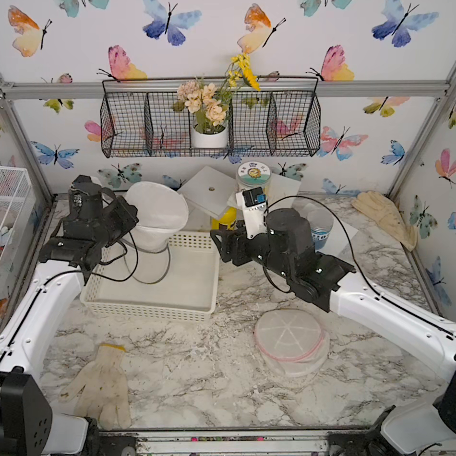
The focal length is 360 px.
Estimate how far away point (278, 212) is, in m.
0.615
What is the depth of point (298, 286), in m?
0.578
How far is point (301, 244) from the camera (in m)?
0.581
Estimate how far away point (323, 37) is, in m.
0.889
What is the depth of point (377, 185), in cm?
123.8
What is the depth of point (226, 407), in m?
0.818
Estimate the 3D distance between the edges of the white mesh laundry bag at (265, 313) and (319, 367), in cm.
17.8
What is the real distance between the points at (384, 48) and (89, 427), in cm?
107.5
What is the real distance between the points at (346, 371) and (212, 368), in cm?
32.2
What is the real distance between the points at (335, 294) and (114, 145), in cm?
72.1
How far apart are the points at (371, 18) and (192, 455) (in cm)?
106.2
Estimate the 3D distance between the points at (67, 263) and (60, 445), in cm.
28.8
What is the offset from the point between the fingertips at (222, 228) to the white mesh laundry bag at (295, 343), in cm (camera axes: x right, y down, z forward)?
17.3, 26.8, 6.6
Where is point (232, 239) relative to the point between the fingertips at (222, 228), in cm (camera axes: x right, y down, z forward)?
1.3, 2.1, -8.9
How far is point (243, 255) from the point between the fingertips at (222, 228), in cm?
10.3
